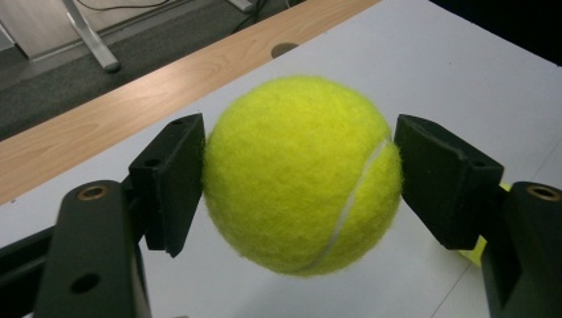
What is the depth value of the point at (68, 81)?
[1] 2756 mm
[2] 1280 mm
[3] 4045 mm
[4] 1879 mm
Answer:
[2]
What is the depth value of the point at (460, 45)?
[1] 407 mm
[2] 252 mm
Answer:
[1]
What is the depth value of the point at (435, 96)?
[1] 348 mm
[2] 741 mm
Answer:
[1]
